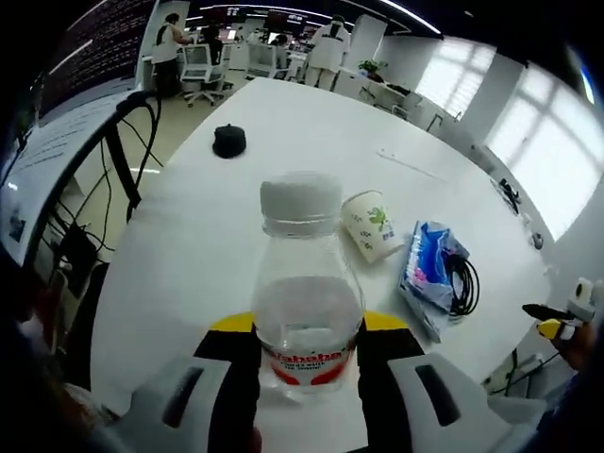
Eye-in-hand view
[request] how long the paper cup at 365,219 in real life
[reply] 8.3 centimetres
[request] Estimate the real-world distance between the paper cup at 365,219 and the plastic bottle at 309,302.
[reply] 17.7 centimetres
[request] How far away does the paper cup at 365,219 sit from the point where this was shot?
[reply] 23.6 centimetres
